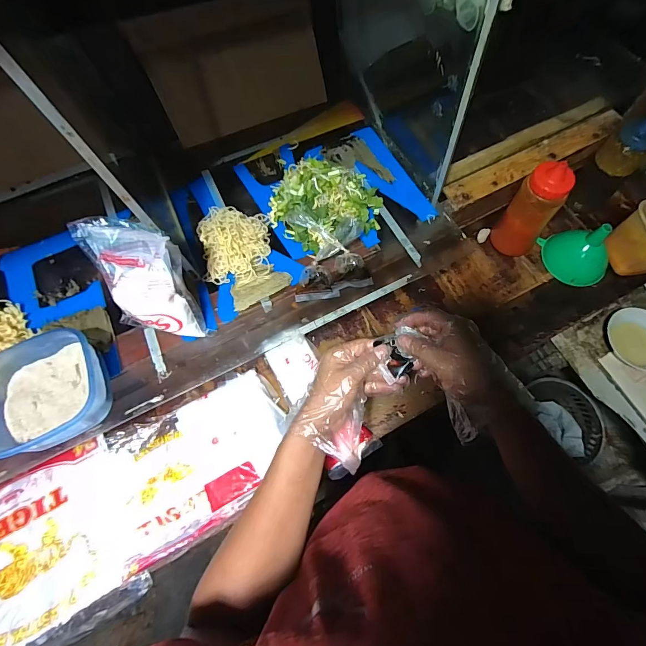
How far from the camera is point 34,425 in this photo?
453 mm

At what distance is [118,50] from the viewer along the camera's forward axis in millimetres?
495

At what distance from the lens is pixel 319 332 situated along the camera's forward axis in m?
0.625

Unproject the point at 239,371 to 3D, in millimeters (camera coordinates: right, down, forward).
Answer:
(-129, 74, 600)

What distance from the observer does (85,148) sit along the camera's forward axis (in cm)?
31.1

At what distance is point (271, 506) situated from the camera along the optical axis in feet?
1.299

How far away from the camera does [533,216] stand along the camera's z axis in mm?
551

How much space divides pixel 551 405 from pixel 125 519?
1.316 metres

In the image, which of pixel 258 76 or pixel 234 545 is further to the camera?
pixel 258 76

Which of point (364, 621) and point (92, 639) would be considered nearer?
point (364, 621)

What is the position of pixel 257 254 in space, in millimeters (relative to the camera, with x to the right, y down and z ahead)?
(-89, -99, 520)

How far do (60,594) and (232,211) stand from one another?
0.552 meters

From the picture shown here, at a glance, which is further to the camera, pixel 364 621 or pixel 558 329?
pixel 558 329

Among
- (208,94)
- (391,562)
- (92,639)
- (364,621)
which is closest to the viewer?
(364,621)

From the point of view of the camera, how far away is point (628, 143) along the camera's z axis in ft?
1.681

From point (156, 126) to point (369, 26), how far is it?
1.310ft

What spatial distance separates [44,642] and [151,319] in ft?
1.393

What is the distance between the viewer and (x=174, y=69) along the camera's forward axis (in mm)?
544

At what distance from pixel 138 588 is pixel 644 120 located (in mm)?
976

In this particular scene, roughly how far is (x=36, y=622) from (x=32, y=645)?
0.023 meters

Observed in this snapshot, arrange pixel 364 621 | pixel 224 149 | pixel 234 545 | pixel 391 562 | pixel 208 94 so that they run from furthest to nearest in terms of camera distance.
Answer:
pixel 224 149, pixel 208 94, pixel 234 545, pixel 391 562, pixel 364 621

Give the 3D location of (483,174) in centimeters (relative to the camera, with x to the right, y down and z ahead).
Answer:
(26.3, -24.2, 55.1)

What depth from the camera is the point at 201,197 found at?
22.93 inches
